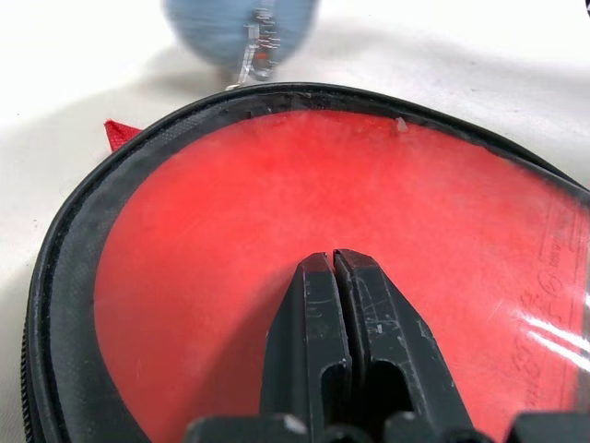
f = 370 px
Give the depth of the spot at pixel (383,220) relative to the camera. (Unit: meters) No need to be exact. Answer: 0.13 meters
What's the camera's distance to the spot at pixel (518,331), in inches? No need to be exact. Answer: 4 inches
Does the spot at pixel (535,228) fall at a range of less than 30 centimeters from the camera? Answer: yes
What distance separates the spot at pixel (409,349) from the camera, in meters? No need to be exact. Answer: 0.06 meters
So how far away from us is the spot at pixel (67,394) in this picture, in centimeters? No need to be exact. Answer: 7 centimeters
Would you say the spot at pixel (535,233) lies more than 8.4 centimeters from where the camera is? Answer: yes
